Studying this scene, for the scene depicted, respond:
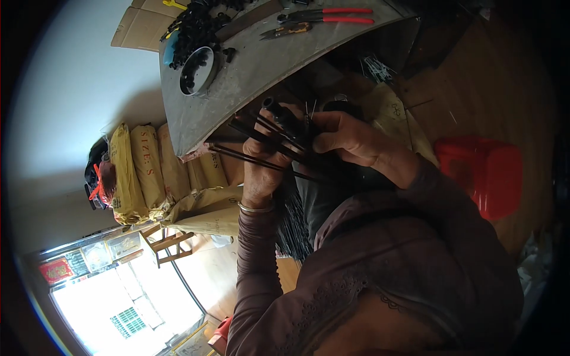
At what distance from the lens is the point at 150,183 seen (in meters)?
0.895

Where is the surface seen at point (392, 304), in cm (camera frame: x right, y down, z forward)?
(10.5, 12.8, 12.7)

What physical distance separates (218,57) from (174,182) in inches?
35.76

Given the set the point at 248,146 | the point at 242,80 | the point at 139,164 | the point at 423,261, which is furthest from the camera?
the point at 139,164

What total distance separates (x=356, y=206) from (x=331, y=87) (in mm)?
861

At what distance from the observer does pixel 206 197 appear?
1089 mm

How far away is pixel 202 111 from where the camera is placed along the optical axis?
0.411 m

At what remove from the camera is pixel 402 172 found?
0.234 meters

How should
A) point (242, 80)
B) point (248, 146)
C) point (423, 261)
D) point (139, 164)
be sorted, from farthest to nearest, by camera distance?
point (139, 164)
point (242, 80)
point (248, 146)
point (423, 261)

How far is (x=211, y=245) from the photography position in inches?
67.52

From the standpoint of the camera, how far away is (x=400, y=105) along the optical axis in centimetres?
86.9

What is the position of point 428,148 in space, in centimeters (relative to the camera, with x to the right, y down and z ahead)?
(80.4, -15.9, 81.3)

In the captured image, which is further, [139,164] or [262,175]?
[139,164]

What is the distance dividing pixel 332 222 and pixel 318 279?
20.7cm

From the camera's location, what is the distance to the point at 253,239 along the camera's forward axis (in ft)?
0.979

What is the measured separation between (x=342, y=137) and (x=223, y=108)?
290 millimetres

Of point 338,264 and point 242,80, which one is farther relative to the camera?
point 242,80

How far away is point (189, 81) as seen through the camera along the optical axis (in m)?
0.418

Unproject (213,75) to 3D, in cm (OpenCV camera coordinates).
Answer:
(-18.5, -25.1, 37.6)

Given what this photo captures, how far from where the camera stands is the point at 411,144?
0.884 m

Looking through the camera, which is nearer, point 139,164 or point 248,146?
point 248,146

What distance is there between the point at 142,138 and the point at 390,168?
1.393 metres

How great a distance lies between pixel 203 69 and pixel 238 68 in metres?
0.159
